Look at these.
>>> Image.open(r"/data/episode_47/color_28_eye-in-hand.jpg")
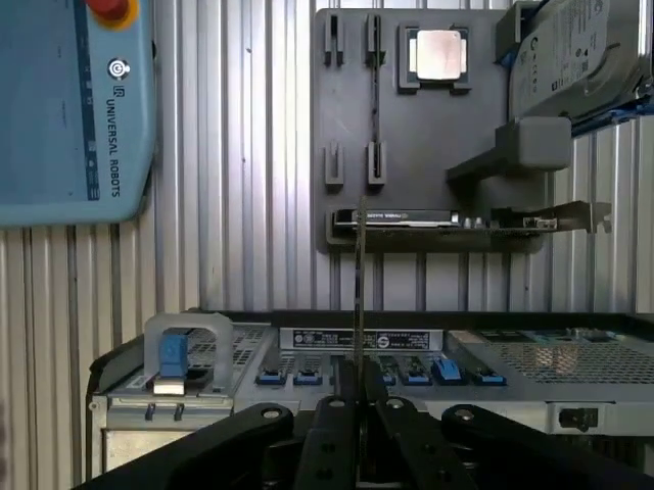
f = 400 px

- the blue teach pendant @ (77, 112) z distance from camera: 32.7 cm
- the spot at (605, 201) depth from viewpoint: 37.1 cm
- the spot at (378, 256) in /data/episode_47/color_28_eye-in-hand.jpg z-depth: 36.8 cm
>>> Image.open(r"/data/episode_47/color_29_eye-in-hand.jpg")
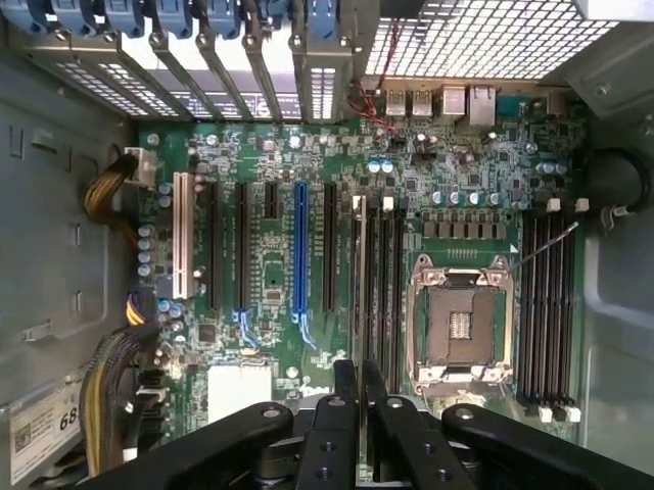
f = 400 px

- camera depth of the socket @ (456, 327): 29.0 cm
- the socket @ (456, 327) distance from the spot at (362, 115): 16.4 cm
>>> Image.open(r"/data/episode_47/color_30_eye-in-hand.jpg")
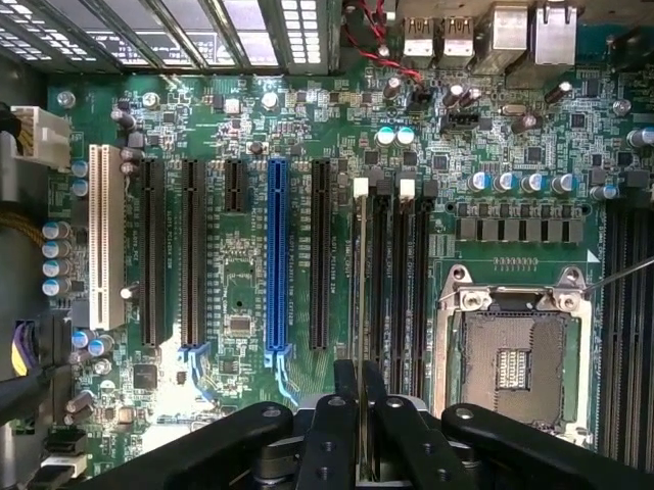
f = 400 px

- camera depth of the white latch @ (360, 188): 17.8 cm
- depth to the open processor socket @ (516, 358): 19.6 cm
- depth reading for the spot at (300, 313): 19.9 cm
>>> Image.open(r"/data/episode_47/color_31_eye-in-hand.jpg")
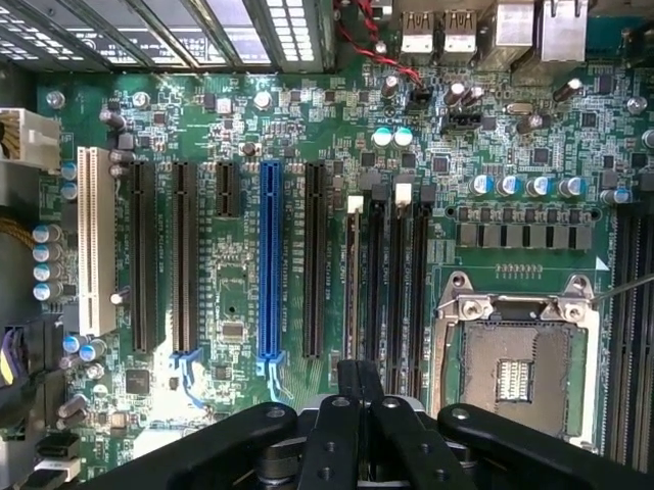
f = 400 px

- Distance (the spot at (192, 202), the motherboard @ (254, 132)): 4.4 cm
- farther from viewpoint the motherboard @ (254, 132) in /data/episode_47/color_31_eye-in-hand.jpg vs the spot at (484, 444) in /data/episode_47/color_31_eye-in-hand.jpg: the motherboard @ (254, 132) in /data/episode_47/color_31_eye-in-hand.jpg
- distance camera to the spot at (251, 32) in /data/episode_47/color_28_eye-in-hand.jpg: 36.0 cm
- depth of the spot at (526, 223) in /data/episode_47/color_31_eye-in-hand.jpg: 18.5 cm
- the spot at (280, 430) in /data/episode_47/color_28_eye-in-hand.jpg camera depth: 9.6 cm
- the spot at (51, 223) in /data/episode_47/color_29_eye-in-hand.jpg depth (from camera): 20.4 cm
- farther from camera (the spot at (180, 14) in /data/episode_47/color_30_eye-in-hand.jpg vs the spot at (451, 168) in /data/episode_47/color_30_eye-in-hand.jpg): the spot at (451, 168) in /data/episode_47/color_30_eye-in-hand.jpg
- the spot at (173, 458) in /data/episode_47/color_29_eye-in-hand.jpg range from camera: 8.0 cm
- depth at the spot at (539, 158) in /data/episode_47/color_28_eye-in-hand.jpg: 22.2 cm
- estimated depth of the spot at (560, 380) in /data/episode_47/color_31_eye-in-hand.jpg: 18.8 cm
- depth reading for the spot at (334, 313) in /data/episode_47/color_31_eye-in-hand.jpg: 19.2 cm
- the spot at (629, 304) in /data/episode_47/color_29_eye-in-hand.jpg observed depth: 25.3 cm
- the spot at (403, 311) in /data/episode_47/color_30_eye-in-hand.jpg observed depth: 19.5 cm
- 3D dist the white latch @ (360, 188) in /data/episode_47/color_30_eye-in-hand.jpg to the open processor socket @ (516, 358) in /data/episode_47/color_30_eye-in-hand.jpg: 11.4 cm
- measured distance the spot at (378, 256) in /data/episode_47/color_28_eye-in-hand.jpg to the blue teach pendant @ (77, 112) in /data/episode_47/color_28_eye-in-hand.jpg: 28.2 cm
